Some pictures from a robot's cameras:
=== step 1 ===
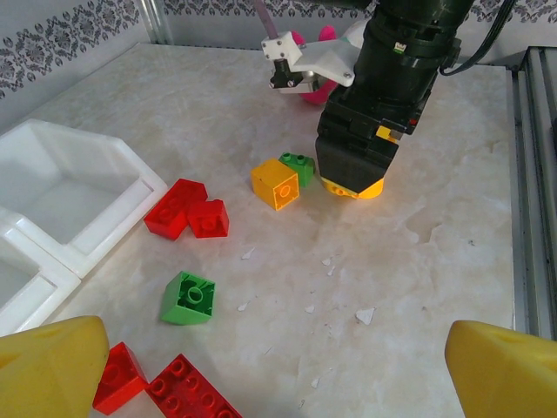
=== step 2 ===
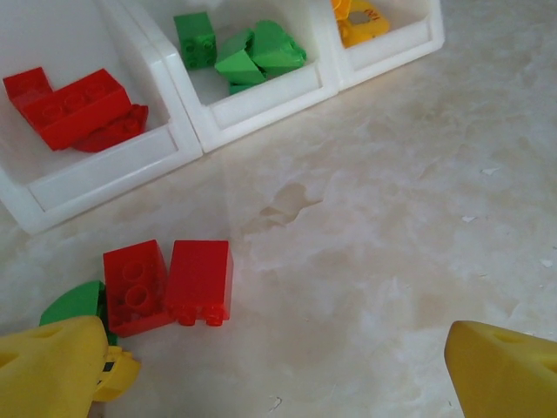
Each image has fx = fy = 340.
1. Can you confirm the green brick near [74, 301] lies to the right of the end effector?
No.
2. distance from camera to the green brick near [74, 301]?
18.1 cm.
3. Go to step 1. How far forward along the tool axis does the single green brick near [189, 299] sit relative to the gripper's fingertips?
14.0 cm.
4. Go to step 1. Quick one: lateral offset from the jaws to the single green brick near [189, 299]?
Left by 6.7 cm.
